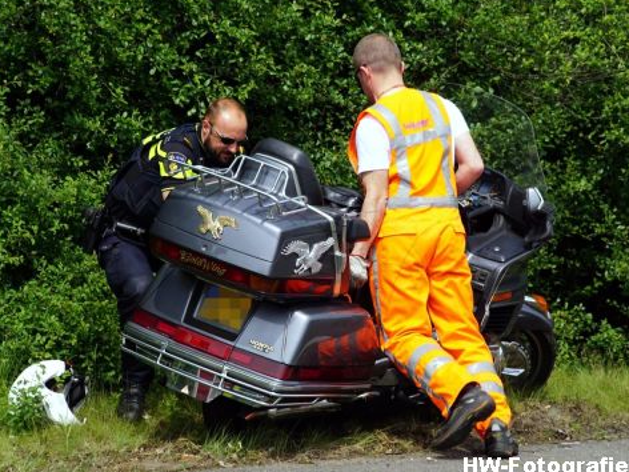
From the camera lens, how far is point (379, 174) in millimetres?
12724

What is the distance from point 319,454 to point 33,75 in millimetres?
4689

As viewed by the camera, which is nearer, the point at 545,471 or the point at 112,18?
the point at 545,471

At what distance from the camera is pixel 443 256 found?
41.7 ft

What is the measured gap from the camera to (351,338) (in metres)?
12.2

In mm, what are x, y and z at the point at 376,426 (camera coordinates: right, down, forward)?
(314, 962, 13541)

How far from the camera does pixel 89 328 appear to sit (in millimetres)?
14991

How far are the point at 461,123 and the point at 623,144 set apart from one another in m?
5.44

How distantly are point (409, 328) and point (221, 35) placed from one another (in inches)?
186

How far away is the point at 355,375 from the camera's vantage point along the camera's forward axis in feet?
40.4

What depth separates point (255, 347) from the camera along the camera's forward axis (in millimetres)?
11854

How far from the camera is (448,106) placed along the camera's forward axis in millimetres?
13448

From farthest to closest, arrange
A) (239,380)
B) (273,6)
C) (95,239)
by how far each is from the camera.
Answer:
(273,6), (95,239), (239,380)

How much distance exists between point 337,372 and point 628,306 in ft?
24.1

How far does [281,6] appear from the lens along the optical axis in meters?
17.3

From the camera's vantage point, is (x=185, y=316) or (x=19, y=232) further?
(x=19, y=232)

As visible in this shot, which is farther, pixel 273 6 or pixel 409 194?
pixel 273 6

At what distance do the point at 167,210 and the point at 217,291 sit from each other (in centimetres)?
49

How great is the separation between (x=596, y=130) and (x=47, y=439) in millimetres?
7282

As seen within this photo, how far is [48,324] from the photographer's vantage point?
14.8 m

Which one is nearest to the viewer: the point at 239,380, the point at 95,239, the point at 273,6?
the point at 239,380

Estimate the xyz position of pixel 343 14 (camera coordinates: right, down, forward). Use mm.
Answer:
(200, -1550, 18666)

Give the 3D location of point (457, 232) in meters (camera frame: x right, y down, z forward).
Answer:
(0.69, -0.02, 12.86)
